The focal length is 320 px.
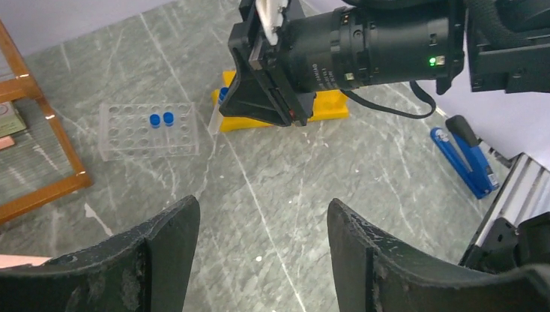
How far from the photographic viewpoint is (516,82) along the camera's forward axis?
0.604 feet

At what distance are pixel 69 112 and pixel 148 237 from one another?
0.480 meters

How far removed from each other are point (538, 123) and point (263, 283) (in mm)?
596

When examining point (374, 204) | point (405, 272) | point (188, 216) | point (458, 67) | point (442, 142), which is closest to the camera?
point (405, 272)

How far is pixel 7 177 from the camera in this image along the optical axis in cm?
41.3

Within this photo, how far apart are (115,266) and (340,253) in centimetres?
7.7

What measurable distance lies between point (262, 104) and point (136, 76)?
13.57 inches

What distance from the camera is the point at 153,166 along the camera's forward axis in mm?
466

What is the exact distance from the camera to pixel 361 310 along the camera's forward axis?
0.090 metres

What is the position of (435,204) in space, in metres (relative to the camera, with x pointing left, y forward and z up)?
(-0.273, 0.542, -0.082)

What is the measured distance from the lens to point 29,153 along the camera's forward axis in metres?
0.435

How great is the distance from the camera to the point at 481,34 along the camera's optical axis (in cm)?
17.8

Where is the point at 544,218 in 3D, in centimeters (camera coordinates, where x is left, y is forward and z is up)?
(-33.7, 39.6, -7.8)

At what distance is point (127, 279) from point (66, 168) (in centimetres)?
43.7

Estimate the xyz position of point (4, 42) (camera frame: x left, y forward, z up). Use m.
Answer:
(0.261, 0.313, 0.109)

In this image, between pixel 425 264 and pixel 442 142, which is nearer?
pixel 425 264

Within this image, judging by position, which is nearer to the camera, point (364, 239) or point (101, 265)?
point (101, 265)

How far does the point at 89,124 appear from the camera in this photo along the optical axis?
0.479 m

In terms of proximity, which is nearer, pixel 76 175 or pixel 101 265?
pixel 101 265

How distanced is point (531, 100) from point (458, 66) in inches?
20.93

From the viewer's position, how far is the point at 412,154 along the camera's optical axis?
58.7 centimetres

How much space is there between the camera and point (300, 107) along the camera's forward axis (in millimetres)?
262

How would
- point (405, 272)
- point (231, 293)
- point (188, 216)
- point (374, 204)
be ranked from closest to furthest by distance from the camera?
1. point (405, 272)
2. point (188, 216)
3. point (231, 293)
4. point (374, 204)
